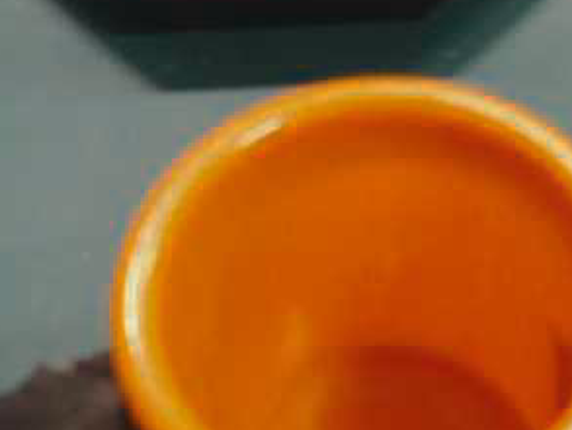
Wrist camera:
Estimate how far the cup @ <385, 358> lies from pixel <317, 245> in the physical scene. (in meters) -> 0.020 meters
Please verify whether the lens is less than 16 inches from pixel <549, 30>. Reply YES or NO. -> YES
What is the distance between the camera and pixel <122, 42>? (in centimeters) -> 32.1 centimeters
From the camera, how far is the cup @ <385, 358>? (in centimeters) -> 16.0 centimeters
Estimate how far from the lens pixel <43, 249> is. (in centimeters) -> 27.9 centimeters
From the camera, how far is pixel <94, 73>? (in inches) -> 12.4 inches
